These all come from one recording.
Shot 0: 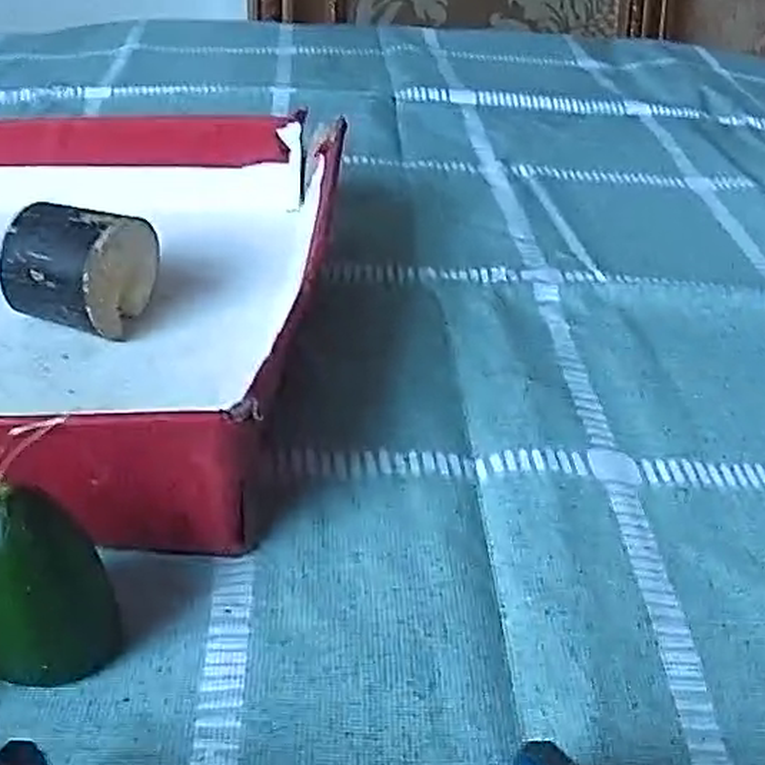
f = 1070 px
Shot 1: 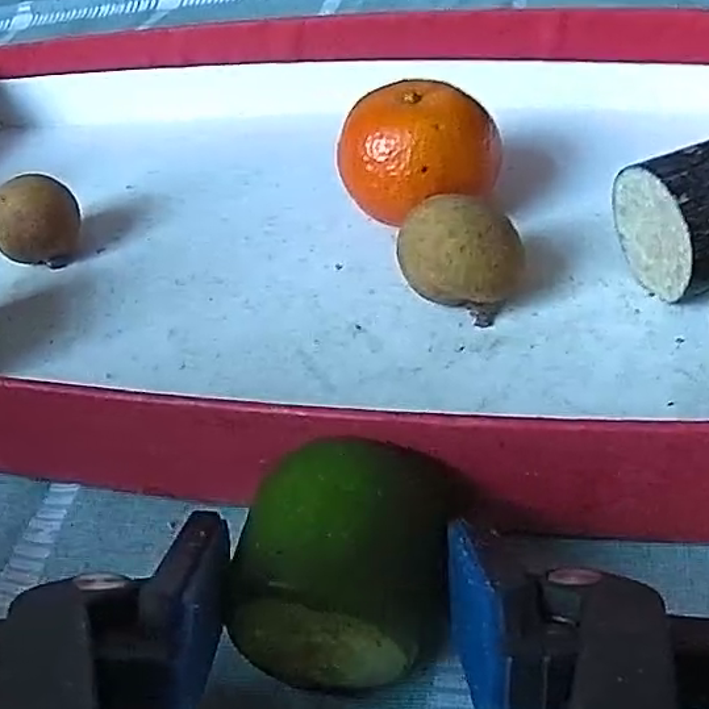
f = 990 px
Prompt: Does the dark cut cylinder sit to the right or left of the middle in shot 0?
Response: left

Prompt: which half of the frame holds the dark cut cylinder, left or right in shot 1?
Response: right

